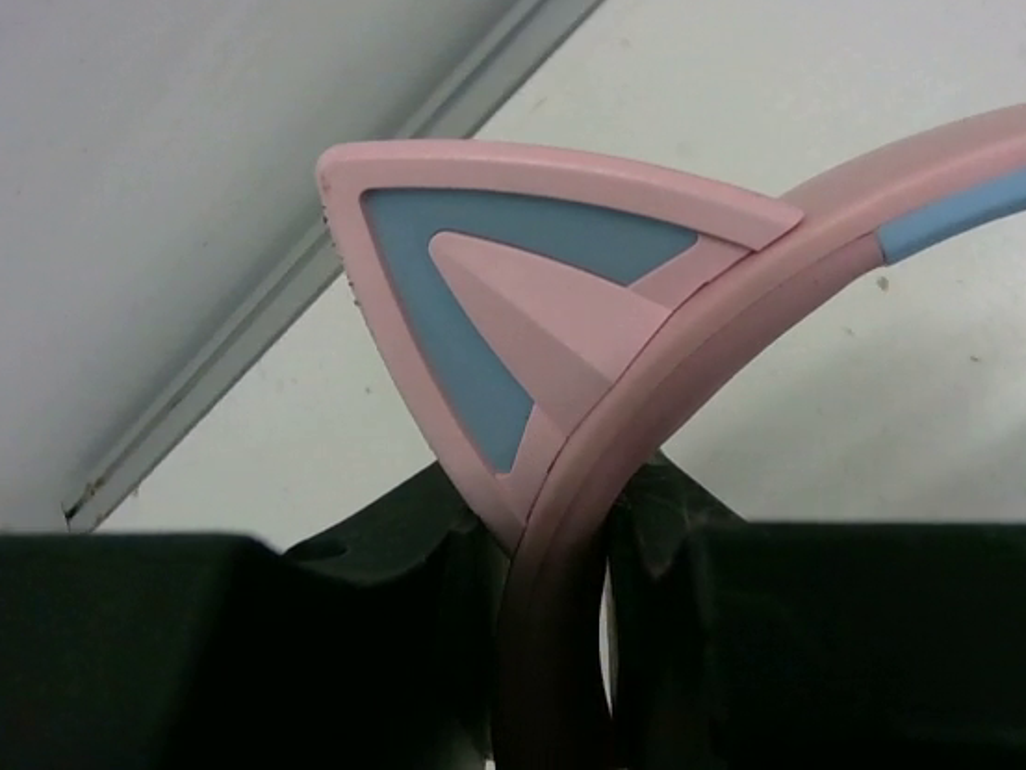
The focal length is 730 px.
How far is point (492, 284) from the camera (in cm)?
8.0
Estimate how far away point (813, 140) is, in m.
0.32
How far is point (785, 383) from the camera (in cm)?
31.7
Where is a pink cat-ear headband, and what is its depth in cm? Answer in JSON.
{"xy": [561, 301], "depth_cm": 8.0}
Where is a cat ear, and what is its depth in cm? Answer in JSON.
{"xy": [516, 269], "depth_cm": 8.0}
